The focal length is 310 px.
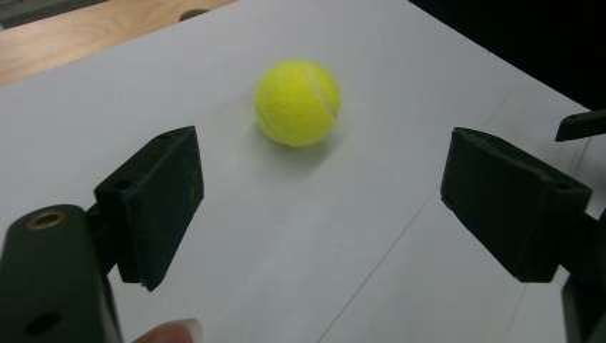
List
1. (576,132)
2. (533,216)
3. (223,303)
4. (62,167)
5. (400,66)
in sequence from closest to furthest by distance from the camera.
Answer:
1. (533,216)
2. (223,303)
3. (62,167)
4. (576,132)
5. (400,66)

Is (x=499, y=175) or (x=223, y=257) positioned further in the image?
(x=223, y=257)

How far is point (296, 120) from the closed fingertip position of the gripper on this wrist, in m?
0.116

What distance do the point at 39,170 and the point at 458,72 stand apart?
0.413m

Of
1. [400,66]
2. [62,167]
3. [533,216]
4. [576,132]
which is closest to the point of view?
[533,216]

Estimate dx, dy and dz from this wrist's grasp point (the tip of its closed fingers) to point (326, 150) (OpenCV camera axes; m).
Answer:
(0.015, -0.013, 0.157)

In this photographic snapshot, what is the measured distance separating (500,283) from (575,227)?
0.637 feet

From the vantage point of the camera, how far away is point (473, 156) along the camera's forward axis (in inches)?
3.47

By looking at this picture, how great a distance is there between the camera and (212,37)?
1.045 ft

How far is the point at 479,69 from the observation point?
37.5 cm

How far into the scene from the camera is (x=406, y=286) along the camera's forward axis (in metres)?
0.214

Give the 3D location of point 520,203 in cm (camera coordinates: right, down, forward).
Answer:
(5.2, 0.8, 7.4)

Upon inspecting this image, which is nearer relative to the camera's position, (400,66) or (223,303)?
(223,303)

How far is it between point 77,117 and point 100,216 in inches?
8.62

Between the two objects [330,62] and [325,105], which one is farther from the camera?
[330,62]

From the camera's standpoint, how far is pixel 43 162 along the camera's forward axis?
215 mm

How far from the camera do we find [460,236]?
244 millimetres

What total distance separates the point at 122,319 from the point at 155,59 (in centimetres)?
22.3

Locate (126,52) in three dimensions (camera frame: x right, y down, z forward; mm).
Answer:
(-164, -111, 287)

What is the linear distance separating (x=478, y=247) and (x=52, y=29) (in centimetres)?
45.3

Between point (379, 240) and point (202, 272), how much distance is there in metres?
0.125

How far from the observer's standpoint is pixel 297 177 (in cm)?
24.5

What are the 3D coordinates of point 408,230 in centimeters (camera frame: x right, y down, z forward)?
(8.1, 4.5, 23.8)

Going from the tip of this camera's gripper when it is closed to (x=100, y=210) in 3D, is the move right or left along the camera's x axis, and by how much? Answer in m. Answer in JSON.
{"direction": "left", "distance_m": 0.050}

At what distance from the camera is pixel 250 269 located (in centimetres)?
20.0

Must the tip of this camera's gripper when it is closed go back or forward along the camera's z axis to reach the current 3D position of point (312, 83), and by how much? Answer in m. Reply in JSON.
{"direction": "forward", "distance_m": 0.110}

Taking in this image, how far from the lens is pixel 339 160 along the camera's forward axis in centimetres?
26.1
